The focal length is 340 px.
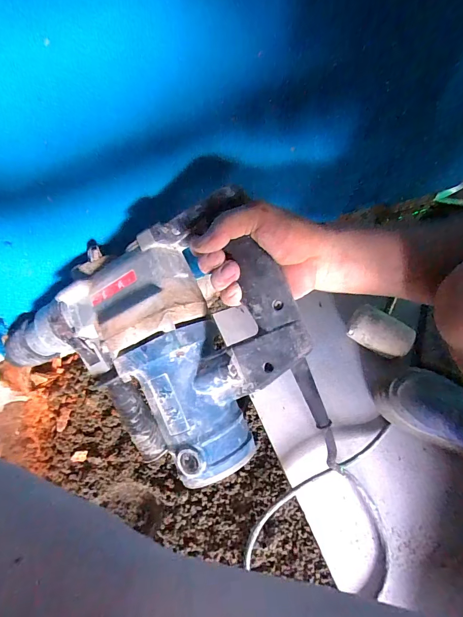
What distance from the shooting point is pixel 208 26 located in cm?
25.8

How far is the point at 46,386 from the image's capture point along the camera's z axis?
0.525 m

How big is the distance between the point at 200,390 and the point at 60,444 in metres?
0.316

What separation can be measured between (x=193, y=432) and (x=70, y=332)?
177 millimetres

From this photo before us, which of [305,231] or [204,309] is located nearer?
[305,231]

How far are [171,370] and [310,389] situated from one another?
127 millimetres

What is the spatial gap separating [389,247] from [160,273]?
215 millimetres

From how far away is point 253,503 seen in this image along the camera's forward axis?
493mm

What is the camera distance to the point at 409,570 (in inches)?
18.01

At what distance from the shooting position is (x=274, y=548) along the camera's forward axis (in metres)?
0.466

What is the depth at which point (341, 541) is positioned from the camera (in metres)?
0.476

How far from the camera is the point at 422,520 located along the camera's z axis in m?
0.493

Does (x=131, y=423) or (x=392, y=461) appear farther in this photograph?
(x=392, y=461)

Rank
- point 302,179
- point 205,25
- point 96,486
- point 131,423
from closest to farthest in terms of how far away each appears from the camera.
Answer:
point 205,25 < point 131,423 < point 302,179 < point 96,486

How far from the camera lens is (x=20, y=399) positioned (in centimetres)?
50.6

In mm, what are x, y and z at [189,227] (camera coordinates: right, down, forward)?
(-40, -77, 317)

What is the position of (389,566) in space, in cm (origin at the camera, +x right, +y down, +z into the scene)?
(21.2, 34.6, 45.4)

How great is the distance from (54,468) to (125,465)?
0.100 m

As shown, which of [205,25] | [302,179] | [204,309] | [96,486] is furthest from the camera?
[96,486]

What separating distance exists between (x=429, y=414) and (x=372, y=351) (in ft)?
0.452

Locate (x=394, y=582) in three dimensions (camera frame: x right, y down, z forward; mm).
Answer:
(215, 361, 446)

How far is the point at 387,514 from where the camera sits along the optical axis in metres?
0.490

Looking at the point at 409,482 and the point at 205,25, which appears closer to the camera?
the point at 205,25
